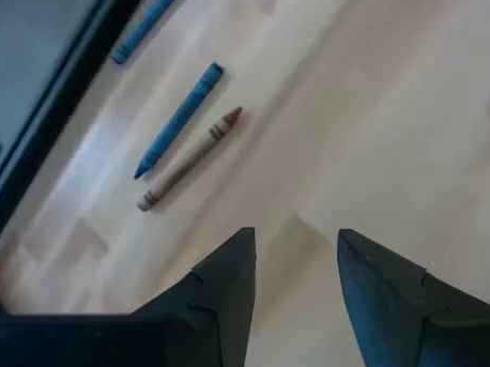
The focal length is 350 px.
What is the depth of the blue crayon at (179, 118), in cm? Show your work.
Real size ≈ 9.1 cm
Endpoints: (135, 178), (218, 66)
Size in the image = √((218 - 135)² + (178 - 66)²) = 139 px
Depth = focal length × real size / size in the image = 350 × 9.1 / 139 = 22.9 cm
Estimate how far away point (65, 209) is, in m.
0.253
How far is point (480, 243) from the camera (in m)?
0.157
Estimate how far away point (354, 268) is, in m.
0.089
